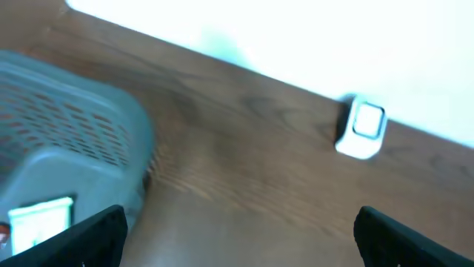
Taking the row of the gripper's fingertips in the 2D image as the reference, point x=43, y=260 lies below it.
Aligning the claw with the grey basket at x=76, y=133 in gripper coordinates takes 0.240 m left and 0.082 m down.
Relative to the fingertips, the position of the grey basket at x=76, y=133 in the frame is higher.
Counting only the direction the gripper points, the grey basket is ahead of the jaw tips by 0.246 m.
